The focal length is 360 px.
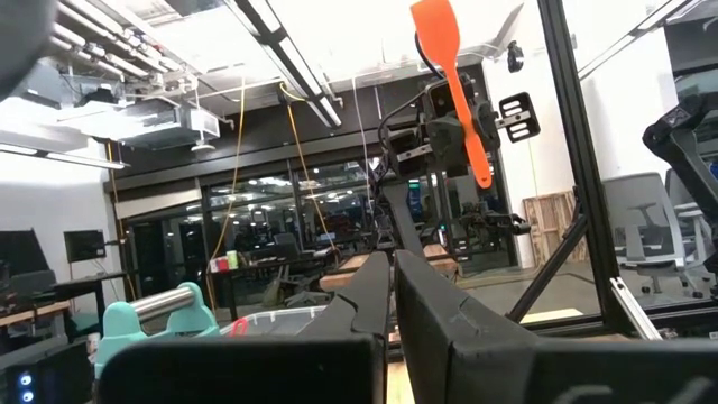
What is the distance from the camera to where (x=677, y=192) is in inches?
117.82

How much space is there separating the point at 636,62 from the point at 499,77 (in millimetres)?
1477

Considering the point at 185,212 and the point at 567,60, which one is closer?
the point at 567,60

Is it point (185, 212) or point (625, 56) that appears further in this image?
point (185, 212)

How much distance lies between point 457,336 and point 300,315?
2.298ft

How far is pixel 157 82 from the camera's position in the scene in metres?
4.011

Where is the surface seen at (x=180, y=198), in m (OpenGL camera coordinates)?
(-2.659, 0.113, -5.302)

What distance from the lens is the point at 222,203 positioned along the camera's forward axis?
528.5cm

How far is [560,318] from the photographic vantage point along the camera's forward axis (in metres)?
0.807

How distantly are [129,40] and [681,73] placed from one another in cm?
591.2

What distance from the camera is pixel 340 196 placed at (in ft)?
17.097

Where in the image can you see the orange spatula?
[451,77]

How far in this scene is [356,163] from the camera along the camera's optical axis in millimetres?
5253

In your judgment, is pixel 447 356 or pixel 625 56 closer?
pixel 447 356

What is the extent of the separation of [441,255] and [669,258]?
5.897 ft

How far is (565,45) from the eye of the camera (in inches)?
29.63

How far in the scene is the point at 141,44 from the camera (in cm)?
350.7

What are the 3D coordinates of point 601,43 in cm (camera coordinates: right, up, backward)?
(259.4, 175.3, -387.2)
